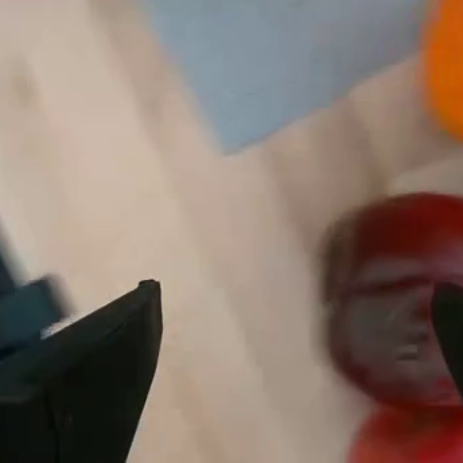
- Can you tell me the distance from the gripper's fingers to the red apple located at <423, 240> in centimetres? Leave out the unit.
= 5.8
